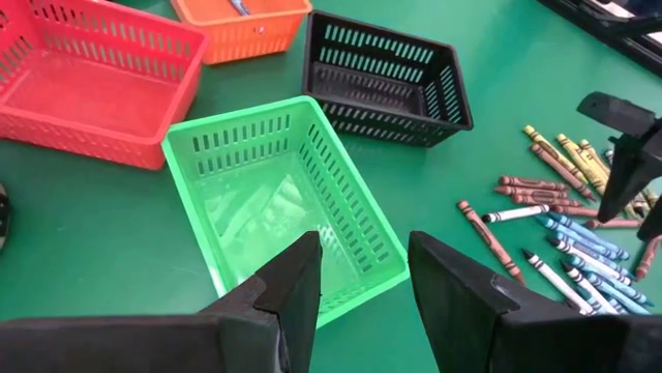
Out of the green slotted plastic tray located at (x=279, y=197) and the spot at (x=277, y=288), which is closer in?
the spot at (x=277, y=288)
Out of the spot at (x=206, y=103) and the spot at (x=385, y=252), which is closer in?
the spot at (x=385, y=252)
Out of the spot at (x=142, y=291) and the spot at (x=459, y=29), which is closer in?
the spot at (x=142, y=291)
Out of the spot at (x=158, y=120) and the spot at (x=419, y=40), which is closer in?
the spot at (x=158, y=120)
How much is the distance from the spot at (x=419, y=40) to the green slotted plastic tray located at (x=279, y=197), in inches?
roughly 8.4 inches
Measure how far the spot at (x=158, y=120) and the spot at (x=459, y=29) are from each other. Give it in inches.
roughly 16.4 inches
